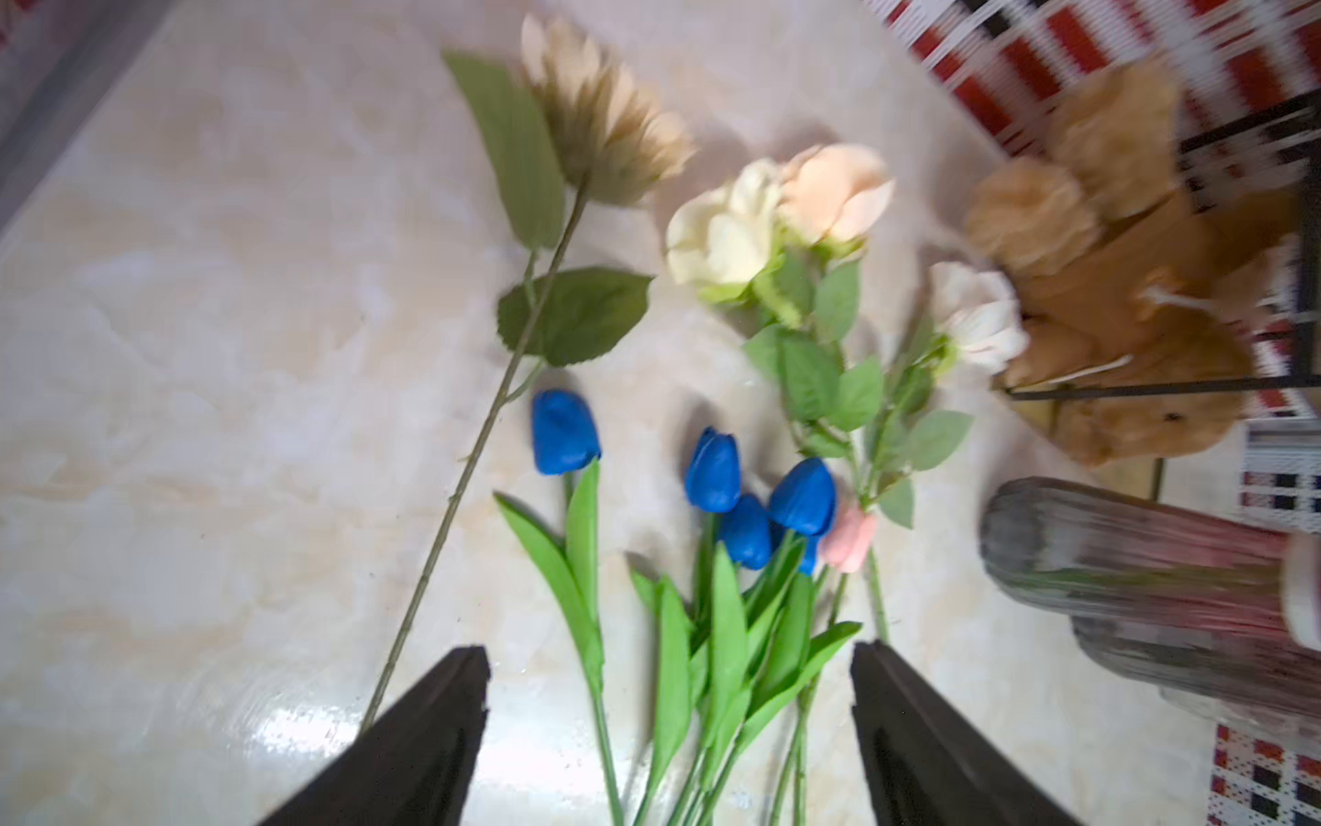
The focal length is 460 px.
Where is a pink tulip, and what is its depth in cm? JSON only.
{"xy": [846, 546], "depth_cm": 29.8}
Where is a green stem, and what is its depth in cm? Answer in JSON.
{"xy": [465, 477], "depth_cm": 23.0}
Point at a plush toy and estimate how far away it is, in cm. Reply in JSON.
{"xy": [1139, 279], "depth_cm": 34.7}
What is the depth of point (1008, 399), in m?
0.421
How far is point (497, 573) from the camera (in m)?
0.241
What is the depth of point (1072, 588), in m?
0.344
